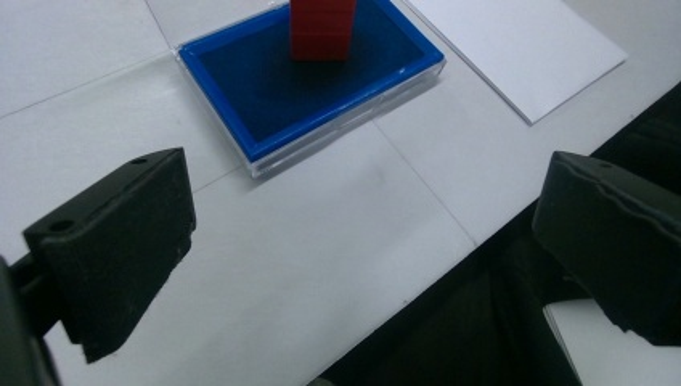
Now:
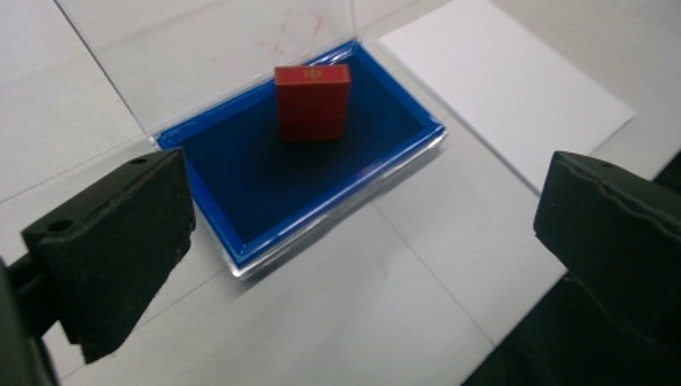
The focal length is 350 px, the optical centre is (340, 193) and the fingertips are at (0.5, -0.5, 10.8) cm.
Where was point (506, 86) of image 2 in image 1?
[506, 26]
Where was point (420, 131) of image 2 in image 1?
[420, 57]
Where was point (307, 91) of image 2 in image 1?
[318, 4]
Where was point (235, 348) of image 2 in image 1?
[246, 232]
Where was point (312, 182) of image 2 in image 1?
[319, 95]
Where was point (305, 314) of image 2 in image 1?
[310, 209]
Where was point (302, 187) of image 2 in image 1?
[310, 99]
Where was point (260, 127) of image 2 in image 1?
[273, 46]
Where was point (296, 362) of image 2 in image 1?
[299, 247]
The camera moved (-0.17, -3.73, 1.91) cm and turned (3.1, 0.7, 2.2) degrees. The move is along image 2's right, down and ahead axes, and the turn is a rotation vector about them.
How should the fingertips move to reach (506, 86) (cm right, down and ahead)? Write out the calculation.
In image 1: (506, 26)
Lens distortion: small
With the camera's turn undone = (506, 26) rotated by (-3.1, -0.7, -2.2) degrees = (491, 44)
Parallax in y = 44 - 86 = -42 px
Pixels from centre = 44 - 193 = -149 px
Depth = (focal length * move down - pixels from centre * move ahead) / parallax = (350 * (-3.73) - (-149) * 1.91) / (-42) = (-1305.5 - (-284.59)) / (-42) = -1020.91 / (-42) = 24.3 cm
Right of the camera = (x - centre x) * depth / focal length = (506 - 340) * 24.3 / 350 = 11.5 cm
Down from the camera = (y - centre y) * depth / focal length = (86 - 193) * 24.3 / 350 = -7.4 cm
Offset = (right, down, depth) - fingertips = (11.5, -7.4, 24.3) - (0.5, -0.5, 10.8) = (11.0, -6.9, 13.5) cm
Between the fingers? no
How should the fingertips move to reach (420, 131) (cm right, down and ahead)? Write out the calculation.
In image 1: (420, 57)
Lens distortion: small
With the camera's turn undone = (420, 57) rotated by (-3.1, -0.7, -2.2) degrees = (409, 76)
Parallax in y = 76 - 131 = -55 px
Pixels from centre = 76 - 193 = -117 px
Depth = (focal length * move down - pixels from centre * move ahead) / parallax = (350 * (-3.73) - (-117) * 1.91) / (-55) = (-1305.5 - (-223.47)) / (-55) = -1082.03 / (-55) = 19.7 cm
Right of the camera = (x - centre x) * depth / focal length = (420 - 340) * 19.7 / 350 = 4.5 cm
Down from the camera = (y - centre y) * depth / focal length = (131 - 193) * 19.7 / 350 = -3.5 cm
Offset = (right, down, depth) - fingertips = (4.5, -3.5, 19.7) - (0.5, -0.5, 10.8) = (4.0, -3.0, 8.9) cm
Between the fingers? no
